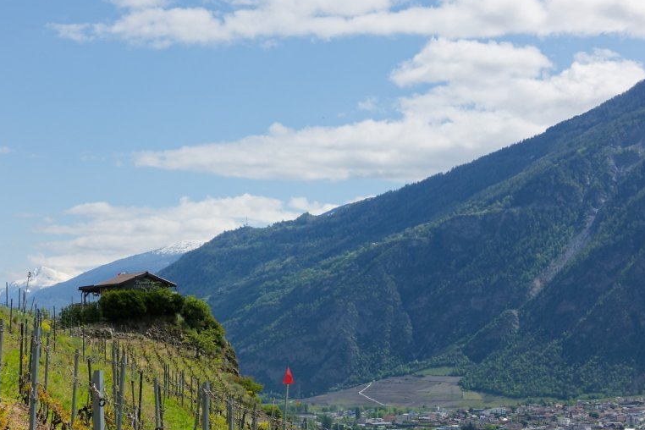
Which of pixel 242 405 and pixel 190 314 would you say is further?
pixel 190 314

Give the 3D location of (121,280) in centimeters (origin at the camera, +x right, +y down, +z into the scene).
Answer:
(-1384, 452, 6127)

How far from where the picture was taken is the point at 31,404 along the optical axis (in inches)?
541

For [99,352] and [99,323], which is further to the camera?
[99,323]

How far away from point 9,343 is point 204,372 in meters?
18.4

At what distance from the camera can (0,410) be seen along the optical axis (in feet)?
53.5

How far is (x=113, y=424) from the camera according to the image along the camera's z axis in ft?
70.3

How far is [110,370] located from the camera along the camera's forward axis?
3497 cm

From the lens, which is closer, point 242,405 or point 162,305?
point 242,405

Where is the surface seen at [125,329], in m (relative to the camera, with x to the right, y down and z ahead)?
(-11.35, 6.61, 51.29)

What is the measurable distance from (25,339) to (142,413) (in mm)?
4317

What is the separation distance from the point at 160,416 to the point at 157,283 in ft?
130

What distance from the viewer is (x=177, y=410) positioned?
31.4m

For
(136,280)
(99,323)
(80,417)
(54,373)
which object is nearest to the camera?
(80,417)

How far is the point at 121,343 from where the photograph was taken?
147 feet

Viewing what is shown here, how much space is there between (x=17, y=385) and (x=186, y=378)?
21.8m

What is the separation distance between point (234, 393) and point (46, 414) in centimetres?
2416

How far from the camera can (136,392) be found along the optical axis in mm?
31299

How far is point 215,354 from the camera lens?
2149 inches

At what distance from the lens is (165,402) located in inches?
1236

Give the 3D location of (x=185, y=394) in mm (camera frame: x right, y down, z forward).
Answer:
(-5783, 7570, 37700)

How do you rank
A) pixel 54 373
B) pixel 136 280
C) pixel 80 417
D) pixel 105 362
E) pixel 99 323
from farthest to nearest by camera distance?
pixel 136 280 > pixel 99 323 > pixel 105 362 > pixel 54 373 > pixel 80 417

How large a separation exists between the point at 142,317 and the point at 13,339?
24414 millimetres
